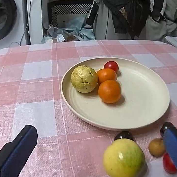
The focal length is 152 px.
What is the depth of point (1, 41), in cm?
107.6
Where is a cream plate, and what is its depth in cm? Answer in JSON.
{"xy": [129, 110], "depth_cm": 24.8}
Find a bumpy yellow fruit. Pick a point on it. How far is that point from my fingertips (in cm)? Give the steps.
Where the fingertips would meet: pixel (99, 121), depth ~ 13.1 cm
Bumpy yellow fruit: pixel (84, 79), depth ~ 25.0 cm
Forward = object depth - fingertip depth = 25.0 - 13.1 = 11.9 cm
Right of the fingertips ~ -2.6 cm
Down from the fingertips ~ -4.0 cm
Total distance = sqrt(forward**2 + right**2 + down**2) = sqrt(11.9**2 + (-2.6)**2 + (-4.0)**2) = 12.8 cm
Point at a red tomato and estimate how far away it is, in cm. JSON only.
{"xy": [111, 66], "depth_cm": 31.4}
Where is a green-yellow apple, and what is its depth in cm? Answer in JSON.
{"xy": [124, 161], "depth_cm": 14.0}
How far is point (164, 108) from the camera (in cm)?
22.7
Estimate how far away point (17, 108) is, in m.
0.23
